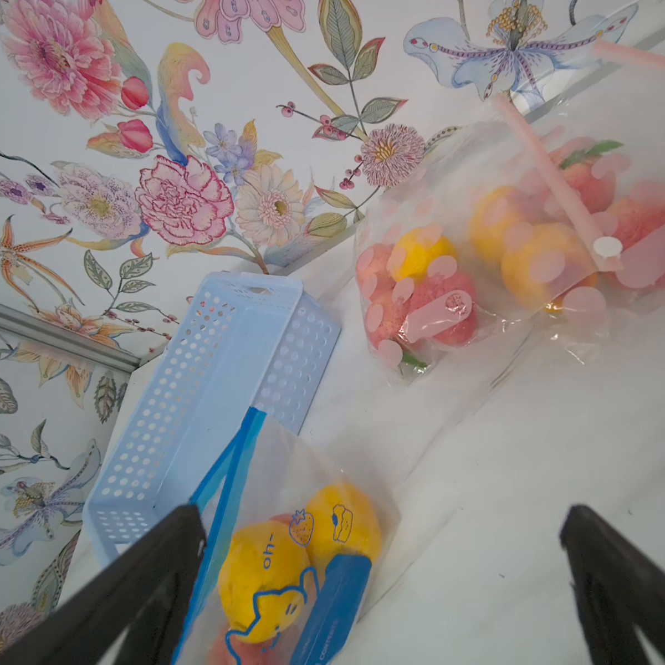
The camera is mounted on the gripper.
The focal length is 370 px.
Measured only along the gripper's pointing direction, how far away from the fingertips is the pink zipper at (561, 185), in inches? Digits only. 9.2
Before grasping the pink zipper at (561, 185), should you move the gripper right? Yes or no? Yes
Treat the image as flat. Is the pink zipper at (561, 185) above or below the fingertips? Above
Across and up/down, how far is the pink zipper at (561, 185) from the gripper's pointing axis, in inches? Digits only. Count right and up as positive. (5.4, 1.8)
